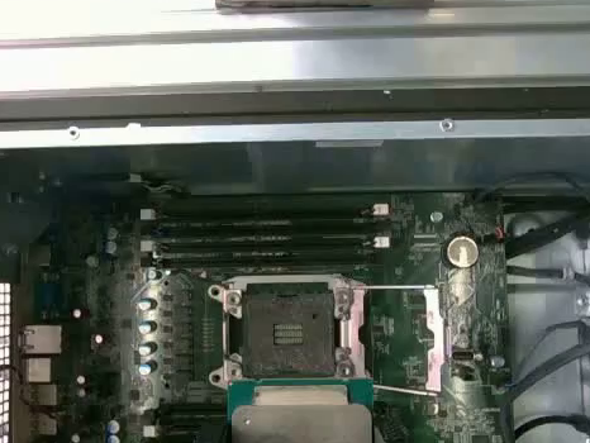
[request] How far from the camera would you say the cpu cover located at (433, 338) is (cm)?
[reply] 32.5 centimetres
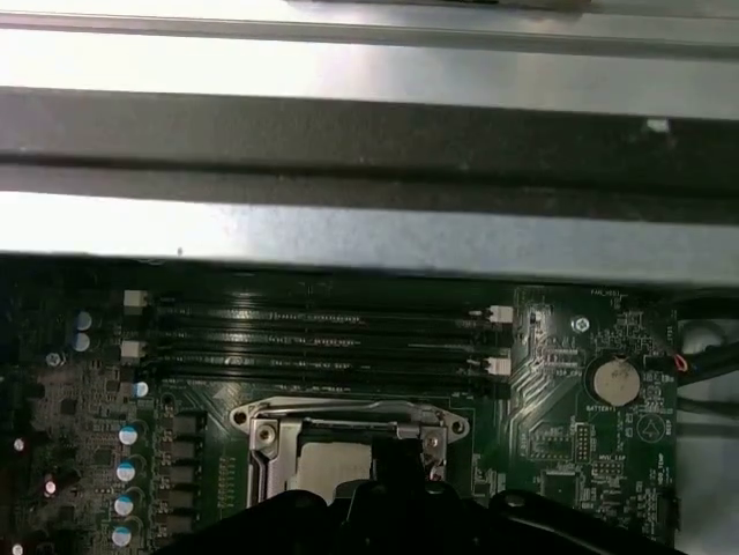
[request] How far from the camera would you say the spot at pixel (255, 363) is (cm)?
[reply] 19.7 centimetres
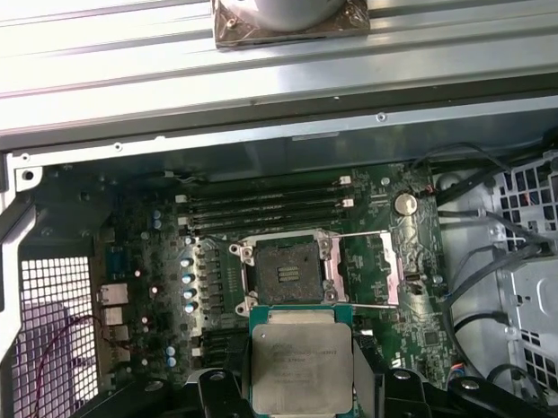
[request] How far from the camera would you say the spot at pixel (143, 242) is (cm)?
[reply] 33.0 centimetres
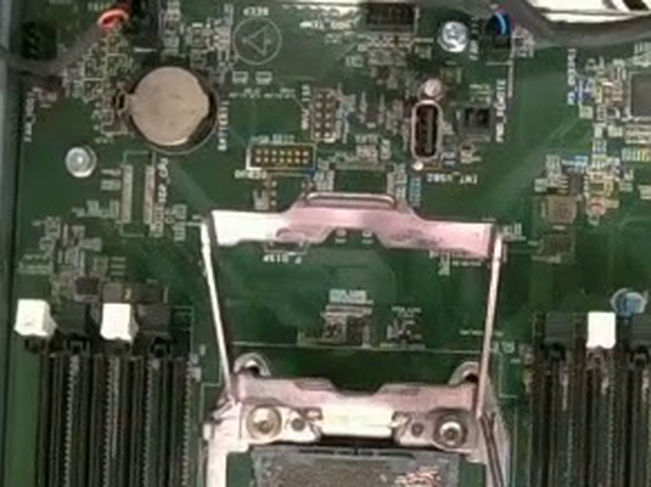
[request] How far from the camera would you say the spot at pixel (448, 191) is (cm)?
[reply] 22.5 centimetres
